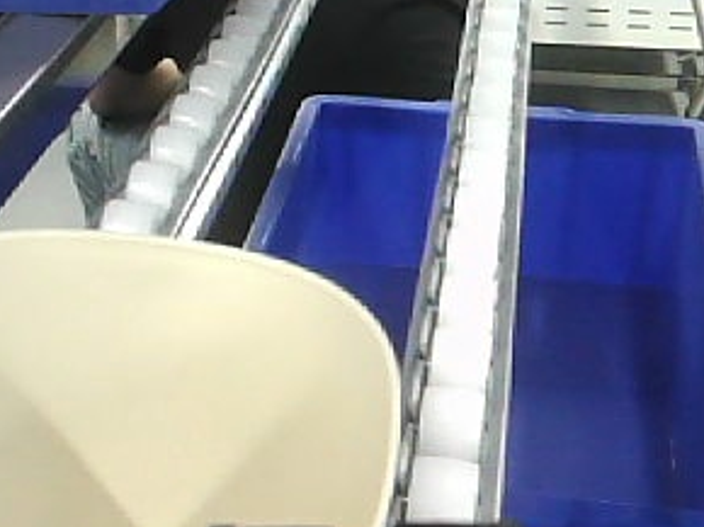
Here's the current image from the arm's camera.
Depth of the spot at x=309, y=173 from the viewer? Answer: approx. 1.041 m
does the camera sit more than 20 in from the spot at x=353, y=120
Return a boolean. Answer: true
